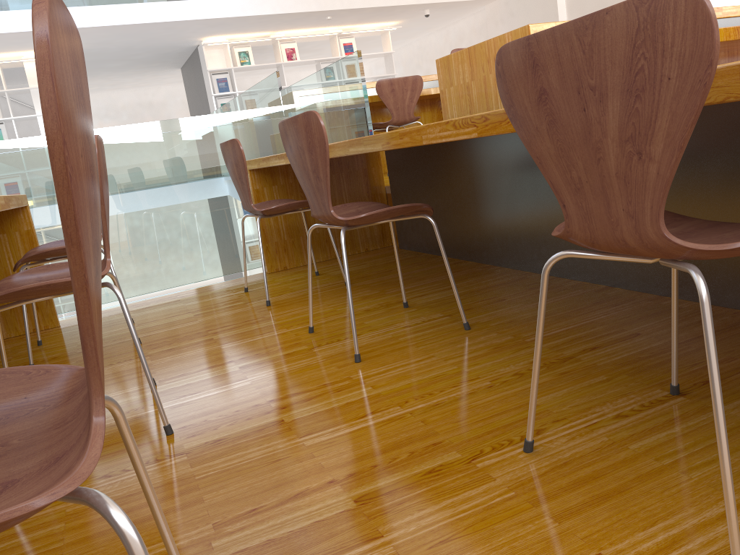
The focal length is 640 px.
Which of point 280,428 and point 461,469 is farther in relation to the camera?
point 280,428

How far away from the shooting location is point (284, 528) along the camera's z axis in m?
1.03

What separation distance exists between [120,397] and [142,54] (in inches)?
331

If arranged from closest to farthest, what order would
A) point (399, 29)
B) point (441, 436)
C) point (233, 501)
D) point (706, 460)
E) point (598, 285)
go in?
point (706, 460) < point (233, 501) < point (441, 436) < point (598, 285) < point (399, 29)

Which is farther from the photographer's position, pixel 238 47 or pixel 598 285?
pixel 238 47

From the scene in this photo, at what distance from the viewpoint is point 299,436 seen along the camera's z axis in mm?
1363

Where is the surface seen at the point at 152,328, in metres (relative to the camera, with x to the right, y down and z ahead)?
(-0.88, 0.21, 2.59)

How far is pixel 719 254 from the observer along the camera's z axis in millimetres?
792

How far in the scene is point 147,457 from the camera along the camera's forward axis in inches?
54.5

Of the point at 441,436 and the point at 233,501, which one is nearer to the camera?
the point at 233,501

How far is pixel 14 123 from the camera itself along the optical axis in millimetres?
7953

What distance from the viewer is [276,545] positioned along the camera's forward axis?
0.99 m

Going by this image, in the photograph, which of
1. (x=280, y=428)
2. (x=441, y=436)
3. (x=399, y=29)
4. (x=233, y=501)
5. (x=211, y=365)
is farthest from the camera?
(x=399, y=29)

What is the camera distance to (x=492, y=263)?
2753 millimetres

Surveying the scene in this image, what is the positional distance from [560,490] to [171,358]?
4.79ft

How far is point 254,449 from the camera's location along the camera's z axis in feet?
4.38

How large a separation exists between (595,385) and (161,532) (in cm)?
96

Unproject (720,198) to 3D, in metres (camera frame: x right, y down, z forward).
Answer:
(0.92, -0.21, 1.69)

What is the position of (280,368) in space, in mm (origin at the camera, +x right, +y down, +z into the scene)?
(-256, 260, 1835)

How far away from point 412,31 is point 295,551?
10726mm

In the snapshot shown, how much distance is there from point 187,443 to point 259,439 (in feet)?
0.56

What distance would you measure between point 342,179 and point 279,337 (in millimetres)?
1581

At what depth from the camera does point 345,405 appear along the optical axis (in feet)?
4.90
